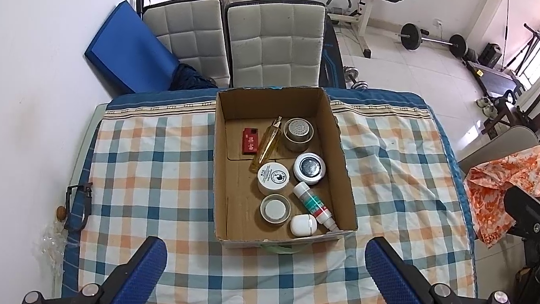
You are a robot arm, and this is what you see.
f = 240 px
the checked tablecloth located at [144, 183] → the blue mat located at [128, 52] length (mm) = 655
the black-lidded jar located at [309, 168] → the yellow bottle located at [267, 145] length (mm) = 123
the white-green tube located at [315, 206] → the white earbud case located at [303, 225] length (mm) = 50
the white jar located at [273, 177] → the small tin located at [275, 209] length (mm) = 73
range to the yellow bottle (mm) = 613
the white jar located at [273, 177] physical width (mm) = 72
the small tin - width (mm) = 69
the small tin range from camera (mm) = 534
